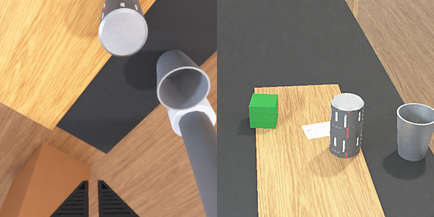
> Pick the farther one: point (204, 121) or the can at pixel (122, 25).
In terms of distance to the camera, between point (204, 121) and the can at pixel (122, 25) the larger belongs to point (204, 121).
> How far back from the lens is the cup at pixel (180, 82)? (in cm)
The camera is separated from the cup at pixel (180, 82) by 49.1 cm.
> Is point (27, 128) more distant from the camera than 200 cm?
No.
